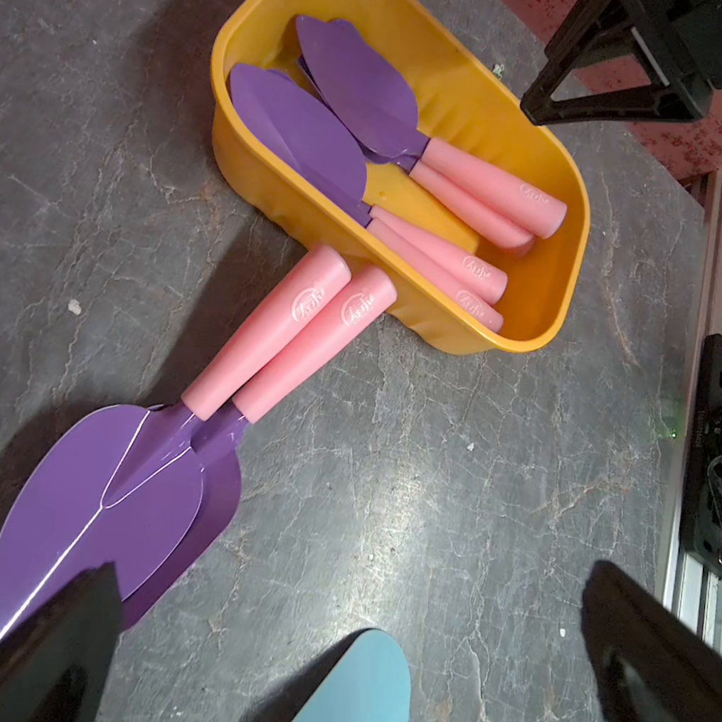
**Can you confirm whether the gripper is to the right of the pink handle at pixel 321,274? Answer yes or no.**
Yes

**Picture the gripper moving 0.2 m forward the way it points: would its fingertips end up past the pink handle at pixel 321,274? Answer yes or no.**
Yes

